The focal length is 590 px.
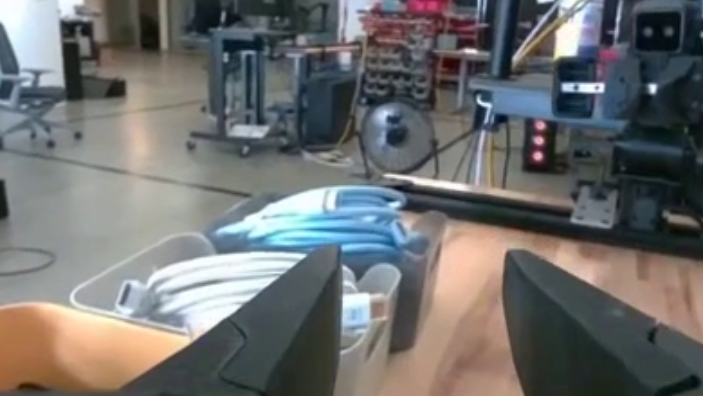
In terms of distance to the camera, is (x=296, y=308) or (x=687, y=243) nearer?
(x=296, y=308)

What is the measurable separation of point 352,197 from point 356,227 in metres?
0.039

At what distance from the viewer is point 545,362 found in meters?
0.087

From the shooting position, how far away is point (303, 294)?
8.6 centimetres

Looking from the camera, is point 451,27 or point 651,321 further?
point 451,27

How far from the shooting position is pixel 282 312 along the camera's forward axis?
0.260 ft

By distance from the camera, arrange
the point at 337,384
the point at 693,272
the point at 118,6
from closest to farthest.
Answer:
the point at 337,384 → the point at 693,272 → the point at 118,6

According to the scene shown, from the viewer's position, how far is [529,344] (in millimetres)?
93

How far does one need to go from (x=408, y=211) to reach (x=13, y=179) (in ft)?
14.223

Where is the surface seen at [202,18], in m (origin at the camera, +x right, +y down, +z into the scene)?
(-1.248, -1.511, 4.887)

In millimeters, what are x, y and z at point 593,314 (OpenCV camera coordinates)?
(32, 15, 77)

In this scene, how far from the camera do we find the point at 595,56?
557 millimetres

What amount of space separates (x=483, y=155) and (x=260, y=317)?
127.7cm

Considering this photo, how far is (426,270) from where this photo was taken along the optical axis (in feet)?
1.618

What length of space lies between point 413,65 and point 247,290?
185.51 inches

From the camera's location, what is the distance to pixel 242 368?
0.065m

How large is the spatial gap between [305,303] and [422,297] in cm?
40.8

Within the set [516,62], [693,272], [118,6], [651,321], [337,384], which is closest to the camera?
[651,321]

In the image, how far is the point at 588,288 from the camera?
8.6cm

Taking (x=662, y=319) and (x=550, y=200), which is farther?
(x=550, y=200)

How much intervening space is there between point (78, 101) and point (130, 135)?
4.672 ft

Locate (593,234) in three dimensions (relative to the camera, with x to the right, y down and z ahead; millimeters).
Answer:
(297, 45, 708)

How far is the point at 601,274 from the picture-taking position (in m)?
0.600
